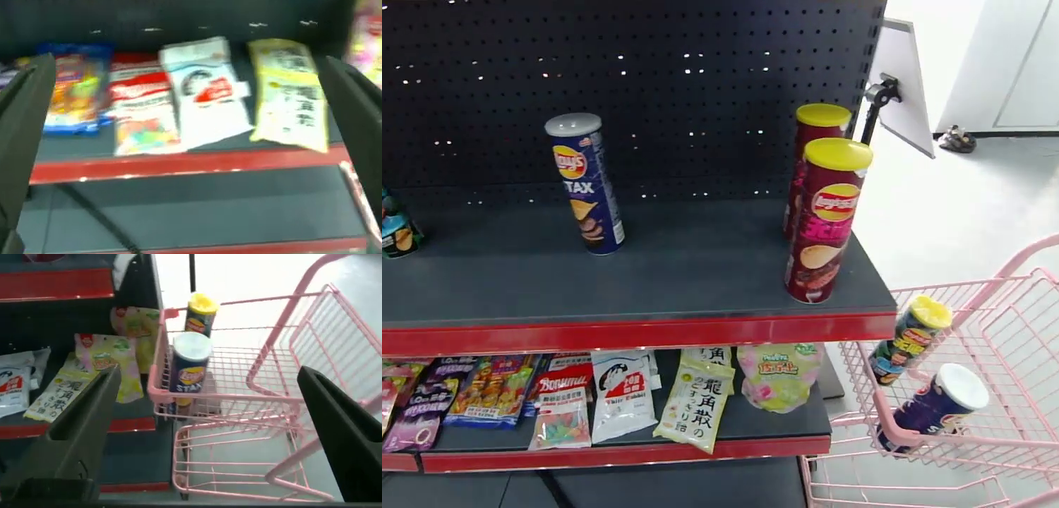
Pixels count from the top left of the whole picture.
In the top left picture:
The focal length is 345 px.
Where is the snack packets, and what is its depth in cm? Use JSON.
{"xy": [190, 102], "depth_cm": 67.1}
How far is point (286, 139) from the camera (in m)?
0.632
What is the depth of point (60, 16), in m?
0.745
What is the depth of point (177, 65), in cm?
71.8
